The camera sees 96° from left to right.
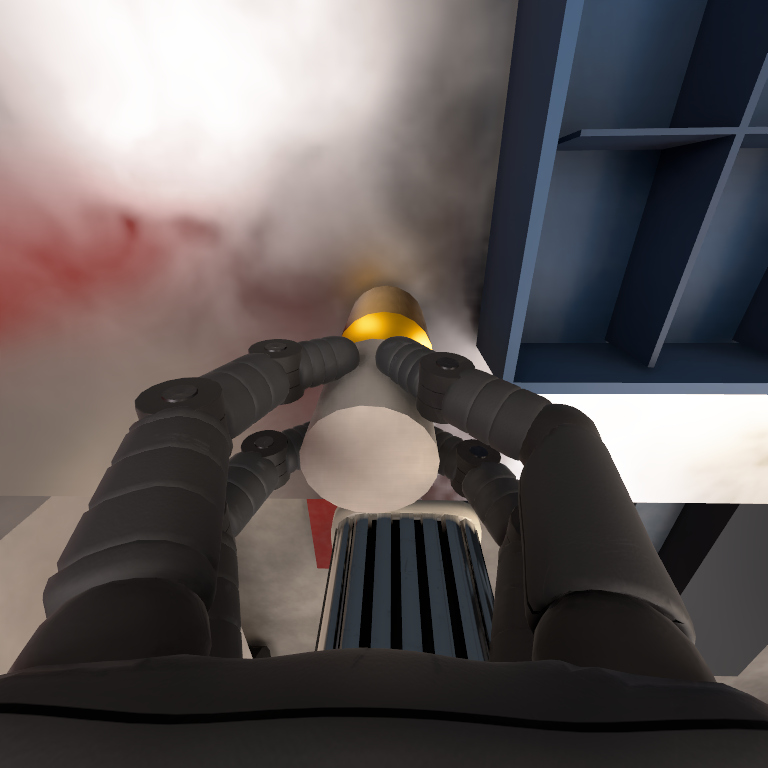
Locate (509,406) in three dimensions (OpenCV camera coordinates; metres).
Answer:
(0.031, 0.006, 0.085)

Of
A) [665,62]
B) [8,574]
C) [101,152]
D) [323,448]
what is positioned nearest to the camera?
[323,448]

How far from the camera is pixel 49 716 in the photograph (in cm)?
2.6

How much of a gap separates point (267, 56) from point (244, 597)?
2.265 metres

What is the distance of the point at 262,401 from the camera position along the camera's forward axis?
0.092m

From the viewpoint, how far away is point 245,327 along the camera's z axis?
20.8 centimetres

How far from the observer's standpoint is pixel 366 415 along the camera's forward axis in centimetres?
9.7

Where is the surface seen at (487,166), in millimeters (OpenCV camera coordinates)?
(51, -106, 167)

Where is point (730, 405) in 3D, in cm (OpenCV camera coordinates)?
(22.8, 1.4, 22.6)

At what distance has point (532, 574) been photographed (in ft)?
0.167

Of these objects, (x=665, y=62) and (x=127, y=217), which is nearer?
(x=665, y=62)

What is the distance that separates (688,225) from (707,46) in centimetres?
6.8

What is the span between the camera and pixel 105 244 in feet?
0.617

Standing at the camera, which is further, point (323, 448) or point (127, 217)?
point (127, 217)

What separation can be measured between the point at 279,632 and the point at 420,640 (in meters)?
2.092

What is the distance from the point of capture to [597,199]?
0.558 feet

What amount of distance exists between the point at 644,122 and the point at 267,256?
192mm

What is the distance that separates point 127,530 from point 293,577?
2.033 metres

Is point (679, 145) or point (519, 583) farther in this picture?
point (679, 145)

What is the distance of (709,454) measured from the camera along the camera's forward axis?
24.4 cm

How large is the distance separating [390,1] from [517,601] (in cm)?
21.9

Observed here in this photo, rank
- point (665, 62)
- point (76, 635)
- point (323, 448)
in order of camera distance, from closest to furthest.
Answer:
1. point (76, 635)
2. point (323, 448)
3. point (665, 62)

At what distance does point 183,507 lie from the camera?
0.169ft
